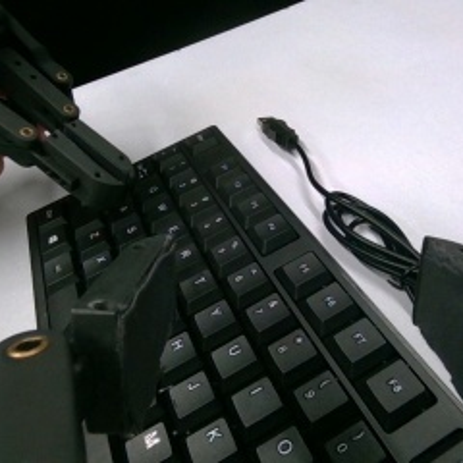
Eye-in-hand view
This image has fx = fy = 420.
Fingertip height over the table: 73 millimetres.
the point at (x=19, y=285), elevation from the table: 0 millimetres.
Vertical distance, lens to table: 159 millimetres.
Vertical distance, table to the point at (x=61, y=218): 17 millimetres.
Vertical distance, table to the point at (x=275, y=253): 18 millimetres.
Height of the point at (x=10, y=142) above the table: 72 millimetres.
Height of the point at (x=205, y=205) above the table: 20 millimetres.
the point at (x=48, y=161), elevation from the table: 58 millimetres.
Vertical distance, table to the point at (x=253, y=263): 21 millimetres.
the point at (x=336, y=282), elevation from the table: 23 millimetres.
